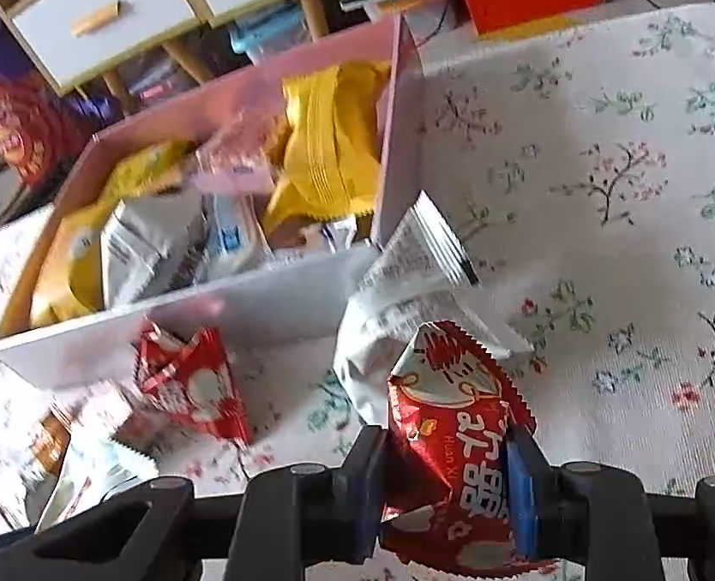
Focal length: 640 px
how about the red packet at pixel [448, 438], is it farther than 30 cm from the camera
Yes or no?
no
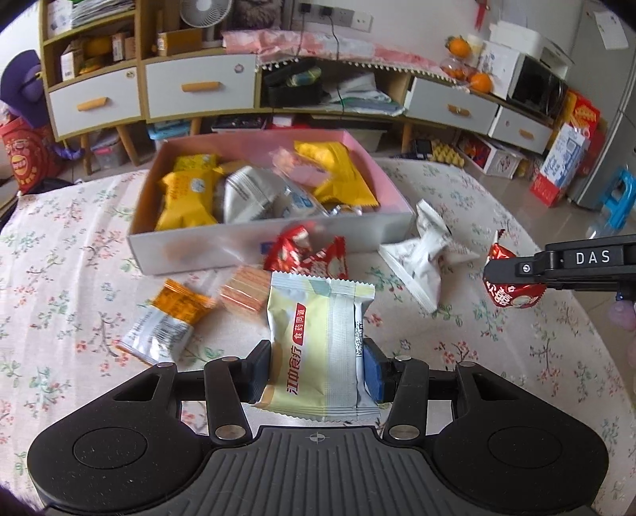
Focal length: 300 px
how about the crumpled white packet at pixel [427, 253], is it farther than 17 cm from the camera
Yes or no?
yes
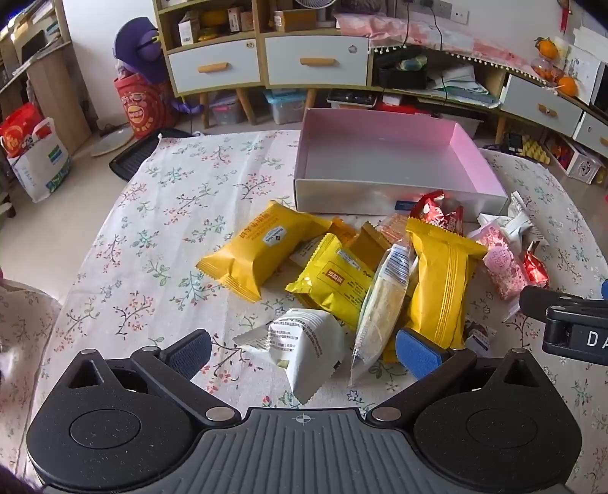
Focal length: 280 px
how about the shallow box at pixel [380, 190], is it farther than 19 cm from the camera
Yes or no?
yes
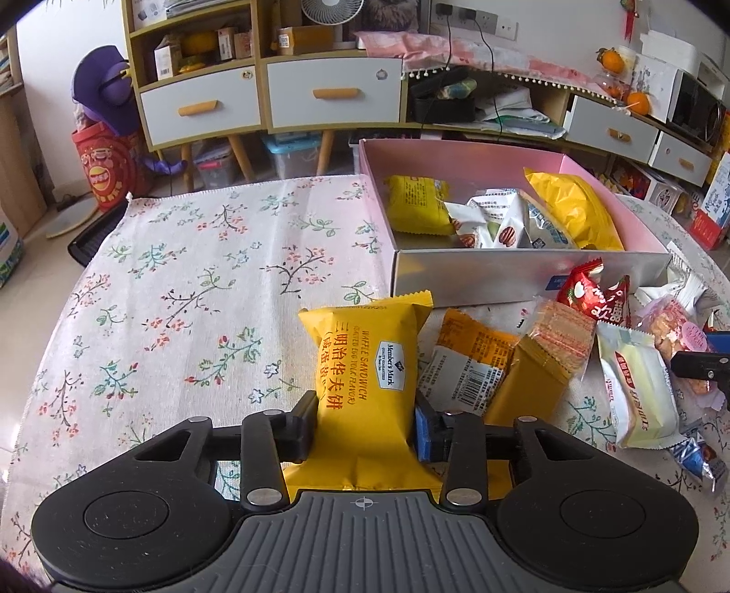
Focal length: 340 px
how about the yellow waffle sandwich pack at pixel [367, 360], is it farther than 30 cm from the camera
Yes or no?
no
